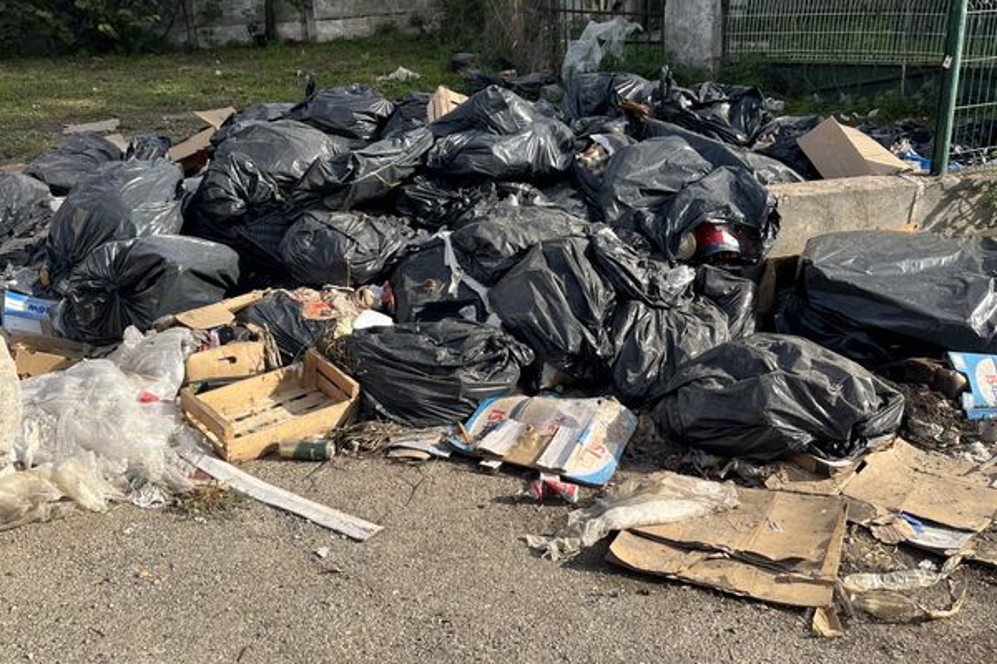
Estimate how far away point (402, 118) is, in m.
6.06
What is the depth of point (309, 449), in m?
3.78
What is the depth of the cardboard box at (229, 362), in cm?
419.5
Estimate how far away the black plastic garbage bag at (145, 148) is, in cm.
653.9
